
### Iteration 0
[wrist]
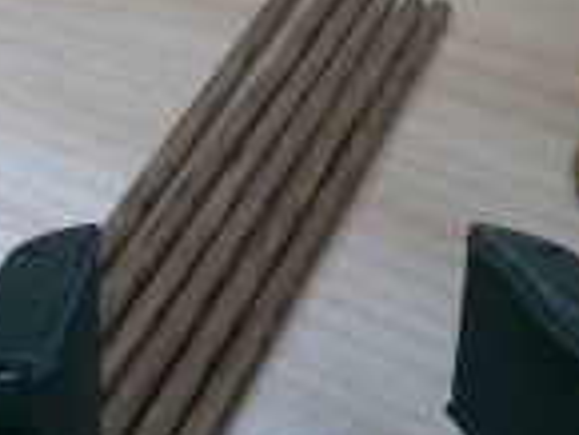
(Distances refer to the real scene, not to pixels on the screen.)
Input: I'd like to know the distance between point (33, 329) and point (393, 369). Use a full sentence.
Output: Between point (33, 329) and point (393, 369), the distance is 83 mm.

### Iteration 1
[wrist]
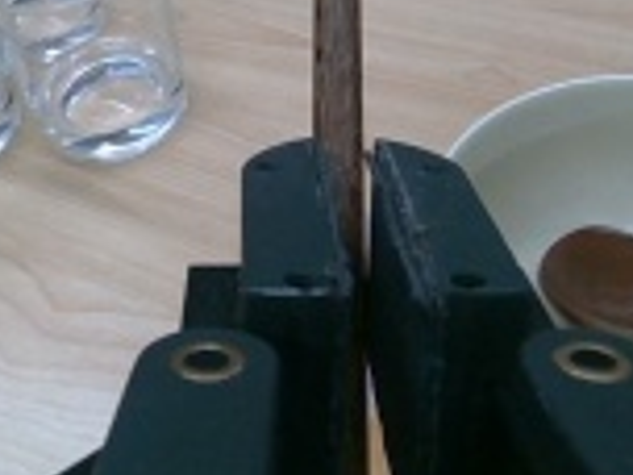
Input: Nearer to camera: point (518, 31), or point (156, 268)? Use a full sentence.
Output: Of point (518, 31) and point (156, 268), the camera is closer to point (156, 268).
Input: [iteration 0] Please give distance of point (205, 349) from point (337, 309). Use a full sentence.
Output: The vector from point (205, 349) to point (337, 309) has a length of 25 mm.
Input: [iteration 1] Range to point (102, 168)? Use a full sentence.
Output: Point (102, 168) appears at a camera distance of 365 mm.
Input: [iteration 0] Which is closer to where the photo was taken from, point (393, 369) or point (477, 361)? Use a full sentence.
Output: Of point (393, 369) and point (477, 361), the shallower in depth is point (477, 361).
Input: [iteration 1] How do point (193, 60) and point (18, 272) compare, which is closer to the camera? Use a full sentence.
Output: Weighing point (193, 60) against point (18, 272) for camera distance, the nearer is point (18, 272).
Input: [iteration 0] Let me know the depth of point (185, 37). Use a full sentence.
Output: The distance between the lens and point (185, 37) is 181 mm.
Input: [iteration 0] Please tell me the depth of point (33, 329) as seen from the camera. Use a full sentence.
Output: The image puts point (33, 329) at a depth of 76 mm.
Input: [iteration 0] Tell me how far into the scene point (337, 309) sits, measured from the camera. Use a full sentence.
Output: The camera sees point (337, 309) at a depth of 152 mm.
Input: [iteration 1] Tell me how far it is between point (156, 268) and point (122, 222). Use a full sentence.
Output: The segment joining point (156, 268) and point (122, 222) has a length of 27 mm.
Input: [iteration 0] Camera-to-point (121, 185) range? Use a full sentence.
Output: The distance between the lens and point (121, 185) is 164 mm.
